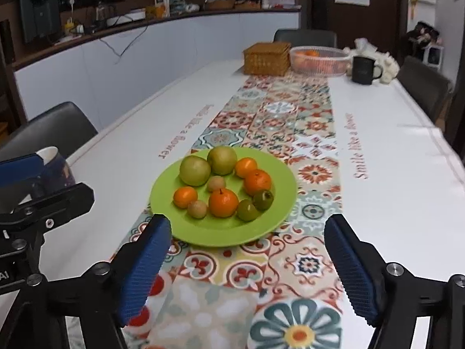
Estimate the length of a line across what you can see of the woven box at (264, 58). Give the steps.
Actual span ~ 17.1 cm
Endpoints: (244, 58), (289, 58)
Apparent span = 289 - 244 = 45 px
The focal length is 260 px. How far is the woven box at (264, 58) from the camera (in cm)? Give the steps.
Depth = focal length * actual span / apparent span = 260 * 17.1 / 45 = 98.8 cm
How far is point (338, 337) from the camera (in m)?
0.188
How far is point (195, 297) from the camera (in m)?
0.240
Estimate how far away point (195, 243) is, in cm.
28.3
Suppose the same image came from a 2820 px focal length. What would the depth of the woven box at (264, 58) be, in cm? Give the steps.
Depth = focal length * actual span / apparent span = 2820 * 17.1 / 45 = 1071.6 cm
